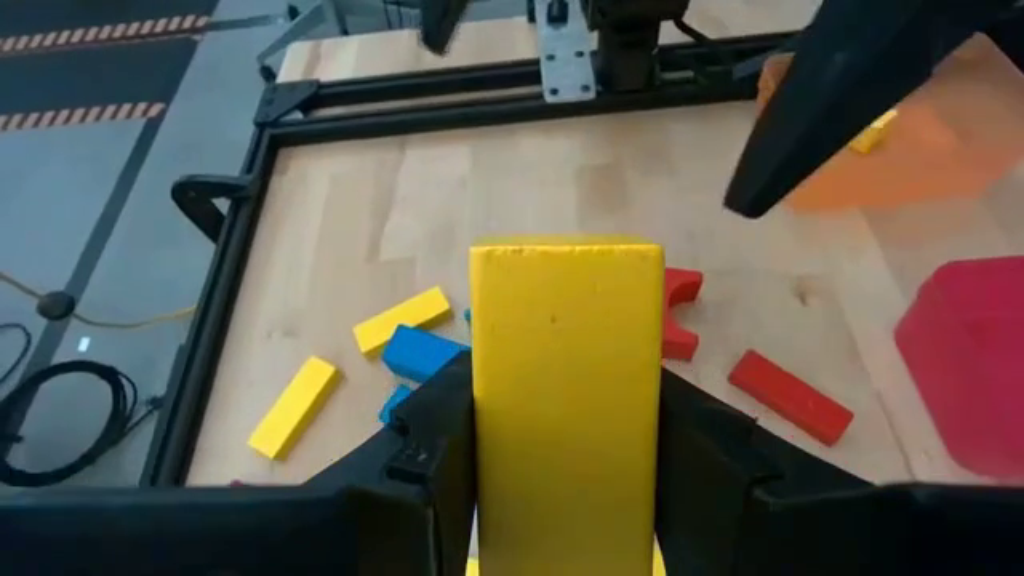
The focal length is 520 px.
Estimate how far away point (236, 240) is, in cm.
46.4
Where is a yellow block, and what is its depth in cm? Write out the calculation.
Position in the image: (564, 399)
Opposite edges: (476, 405), (658, 405)
Span in the image = 658 − 476 = 182 px
Actual span ≈ 2.9 cm
Depth = focal length × actual span / span in the image = 520 × 2.9 / 182 = 8.3 cm
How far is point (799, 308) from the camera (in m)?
0.39
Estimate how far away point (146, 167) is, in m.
1.84
